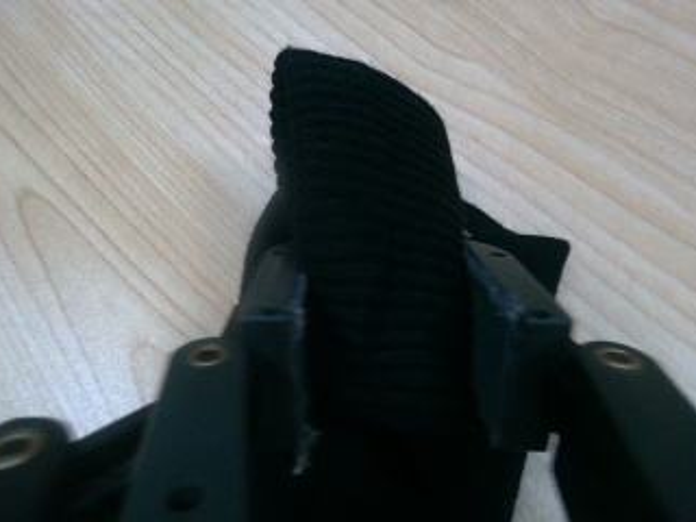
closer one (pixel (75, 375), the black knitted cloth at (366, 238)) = black knitted cloth at (366, 238)
